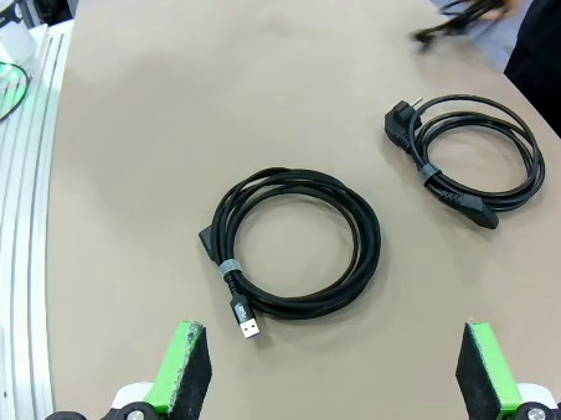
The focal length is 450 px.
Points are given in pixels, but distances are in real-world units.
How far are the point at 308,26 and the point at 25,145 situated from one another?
53.4cm

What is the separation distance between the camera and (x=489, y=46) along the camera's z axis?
7.147 ft

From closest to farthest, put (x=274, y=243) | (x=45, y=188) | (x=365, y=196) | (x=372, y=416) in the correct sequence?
(x=372, y=416), (x=274, y=243), (x=365, y=196), (x=45, y=188)

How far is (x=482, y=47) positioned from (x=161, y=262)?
2.340m

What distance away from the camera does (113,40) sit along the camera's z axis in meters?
0.641

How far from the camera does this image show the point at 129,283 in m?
0.385

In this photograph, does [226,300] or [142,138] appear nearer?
[226,300]

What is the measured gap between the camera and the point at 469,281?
1.220ft

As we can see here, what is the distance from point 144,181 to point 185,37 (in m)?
0.281

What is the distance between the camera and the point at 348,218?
408mm

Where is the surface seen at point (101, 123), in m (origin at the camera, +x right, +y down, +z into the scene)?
(-0.222, -0.110, 0.519)

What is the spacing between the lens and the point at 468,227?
40.7 cm

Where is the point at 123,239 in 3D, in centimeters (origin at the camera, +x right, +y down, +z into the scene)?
(-15.1, 2.6, 41.3)

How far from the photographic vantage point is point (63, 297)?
1.240ft

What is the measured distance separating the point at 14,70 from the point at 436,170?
92.0cm

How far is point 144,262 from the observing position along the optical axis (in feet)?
1.306

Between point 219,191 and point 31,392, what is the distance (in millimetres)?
345

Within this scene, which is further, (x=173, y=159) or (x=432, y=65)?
(x=432, y=65)

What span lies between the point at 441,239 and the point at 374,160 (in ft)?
0.370

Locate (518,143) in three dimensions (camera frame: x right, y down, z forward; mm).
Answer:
(270, -83, 461)

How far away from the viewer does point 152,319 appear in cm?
36.3

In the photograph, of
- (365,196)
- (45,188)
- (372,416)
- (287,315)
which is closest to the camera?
(372,416)

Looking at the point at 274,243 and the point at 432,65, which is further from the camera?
the point at 432,65
